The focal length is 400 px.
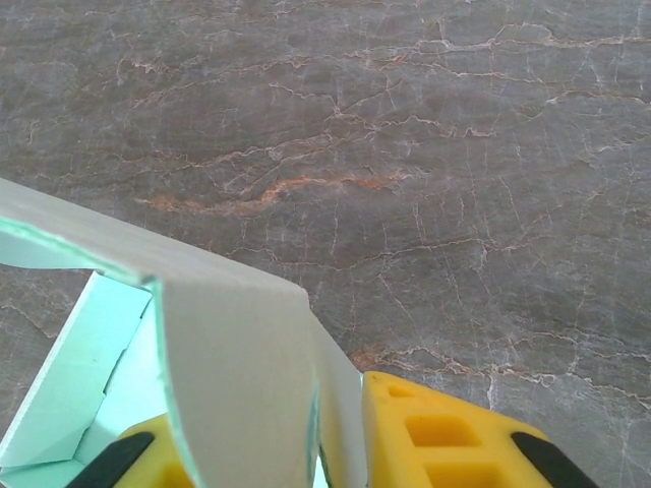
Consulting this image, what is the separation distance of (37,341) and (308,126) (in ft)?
0.729

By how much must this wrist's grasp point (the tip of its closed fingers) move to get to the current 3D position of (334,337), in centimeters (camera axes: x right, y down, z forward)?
(0.2, 1.5, 11.5)

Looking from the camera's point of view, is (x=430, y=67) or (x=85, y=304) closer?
(x=85, y=304)

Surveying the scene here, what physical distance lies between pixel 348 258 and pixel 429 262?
4.4 cm

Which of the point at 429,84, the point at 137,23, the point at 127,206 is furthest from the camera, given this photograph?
the point at 137,23

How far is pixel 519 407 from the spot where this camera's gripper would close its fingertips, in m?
0.126

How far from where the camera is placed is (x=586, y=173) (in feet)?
0.668

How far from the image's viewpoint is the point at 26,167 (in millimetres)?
308

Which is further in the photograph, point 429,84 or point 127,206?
point 127,206

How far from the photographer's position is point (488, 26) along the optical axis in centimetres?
24.7

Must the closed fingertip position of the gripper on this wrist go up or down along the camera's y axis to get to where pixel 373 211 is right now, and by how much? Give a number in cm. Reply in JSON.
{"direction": "up", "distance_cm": 5.1}

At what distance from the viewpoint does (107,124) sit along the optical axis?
30.1 centimetres

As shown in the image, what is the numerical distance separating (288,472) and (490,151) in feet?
0.656

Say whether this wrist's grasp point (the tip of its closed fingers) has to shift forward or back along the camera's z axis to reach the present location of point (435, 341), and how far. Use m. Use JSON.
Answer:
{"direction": "forward", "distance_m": 0.102}

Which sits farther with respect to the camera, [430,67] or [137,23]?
[137,23]

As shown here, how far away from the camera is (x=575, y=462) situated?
6.56 inches

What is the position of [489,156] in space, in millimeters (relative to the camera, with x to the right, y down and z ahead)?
(89, -47, 219)

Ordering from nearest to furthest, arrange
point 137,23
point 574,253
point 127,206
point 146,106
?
point 574,253 < point 127,206 < point 146,106 < point 137,23

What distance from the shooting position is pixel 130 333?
233mm

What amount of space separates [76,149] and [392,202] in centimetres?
24.5

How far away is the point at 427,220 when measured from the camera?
21.6 cm

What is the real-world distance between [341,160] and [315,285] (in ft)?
0.255

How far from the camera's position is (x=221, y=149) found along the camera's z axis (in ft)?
0.873

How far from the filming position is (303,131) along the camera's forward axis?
0.254 meters

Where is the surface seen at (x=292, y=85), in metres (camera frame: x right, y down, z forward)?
(-0.025, -0.105, 0.269)

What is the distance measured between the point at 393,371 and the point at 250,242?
10.9cm

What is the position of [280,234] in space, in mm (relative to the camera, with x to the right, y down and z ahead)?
(-29, -4, 235)
